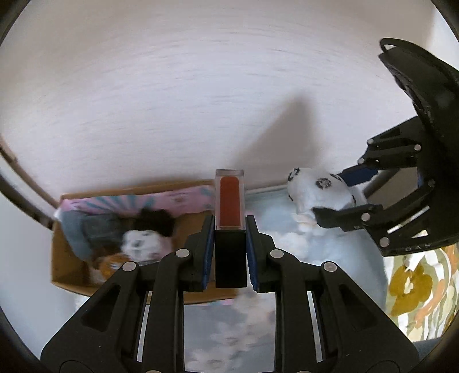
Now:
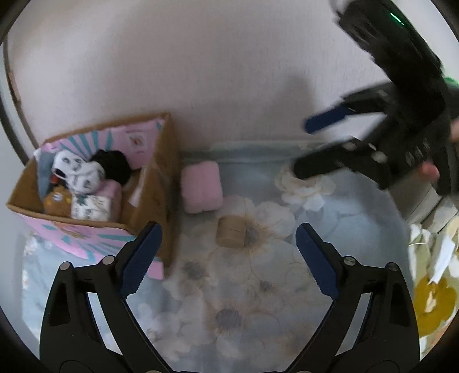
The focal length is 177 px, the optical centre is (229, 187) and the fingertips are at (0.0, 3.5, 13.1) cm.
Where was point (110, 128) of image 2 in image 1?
[152, 193]
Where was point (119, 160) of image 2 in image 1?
[165, 216]
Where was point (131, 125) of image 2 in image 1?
[174, 191]
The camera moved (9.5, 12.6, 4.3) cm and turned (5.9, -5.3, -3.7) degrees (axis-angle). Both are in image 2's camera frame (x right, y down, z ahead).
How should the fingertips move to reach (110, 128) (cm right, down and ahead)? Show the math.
In image 1: (152, 193)
Lens distortion: too large to triangulate
Depth by eye: about 23.6 cm
Right of the camera: about -19.8 cm
Down from the camera: about -9.9 cm
Offset = (right, down, depth) - fingertips = (-19.8, -9.9, 23.6) - (0.0, 3.5, 13.1) = (-19.8, -13.4, 10.5) cm
Between the fingers? no
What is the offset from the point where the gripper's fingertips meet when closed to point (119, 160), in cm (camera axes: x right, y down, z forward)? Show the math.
In image 1: (165, 216)
Lens distortion: too large to triangulate
Depth by eye: about 26.9 cm
Right of the camera: about -19.4 cm
Down from the camera: about -4.8 cm
Offset = (right, down, depth) - fingertips = (-19.4, -4.8, 26.9) - (0.0, 3.5, 13.1) = (-19.4, -8.3, 13.8) cm
Between the fingers? no
